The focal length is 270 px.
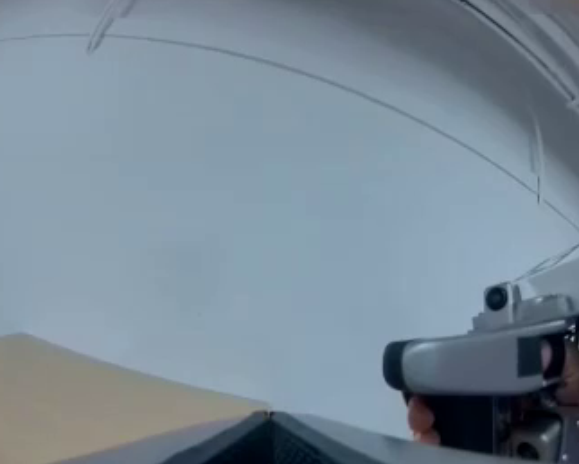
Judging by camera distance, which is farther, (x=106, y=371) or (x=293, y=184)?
(x=293, y=184)

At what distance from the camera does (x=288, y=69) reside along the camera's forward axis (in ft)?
3.87

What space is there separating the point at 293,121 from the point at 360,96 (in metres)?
0.38

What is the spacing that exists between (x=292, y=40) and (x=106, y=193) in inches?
43.07

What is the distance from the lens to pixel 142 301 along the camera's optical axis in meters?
0.85

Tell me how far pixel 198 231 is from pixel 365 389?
0.91 meters

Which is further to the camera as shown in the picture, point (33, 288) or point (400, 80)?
point (400, 80)

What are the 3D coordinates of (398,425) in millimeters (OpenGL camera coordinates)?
(499, -825, -971)

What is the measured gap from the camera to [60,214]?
2.756 ft

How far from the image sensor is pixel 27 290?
2.462ft

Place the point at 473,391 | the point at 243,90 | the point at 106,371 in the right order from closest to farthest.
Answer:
1. the point at 473,391
2. the point at 106,371
3. the point at 243,90

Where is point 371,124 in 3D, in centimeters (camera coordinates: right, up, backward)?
(37.2, 49.1, -121.4)

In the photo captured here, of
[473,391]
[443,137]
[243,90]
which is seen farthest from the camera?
[443,137]

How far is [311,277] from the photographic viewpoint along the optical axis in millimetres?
1009

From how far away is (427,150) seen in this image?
1.26m

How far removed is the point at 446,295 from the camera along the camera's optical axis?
1.14 meters

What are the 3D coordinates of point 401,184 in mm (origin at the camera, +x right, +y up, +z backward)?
(497, 219, -1187)

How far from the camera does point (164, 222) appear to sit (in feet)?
3.04

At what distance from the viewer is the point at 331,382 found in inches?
37.23

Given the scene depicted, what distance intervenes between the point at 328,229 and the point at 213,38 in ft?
3.37

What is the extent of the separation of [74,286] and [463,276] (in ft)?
5.42

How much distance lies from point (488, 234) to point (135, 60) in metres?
1.87

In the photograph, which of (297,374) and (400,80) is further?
(400,80)
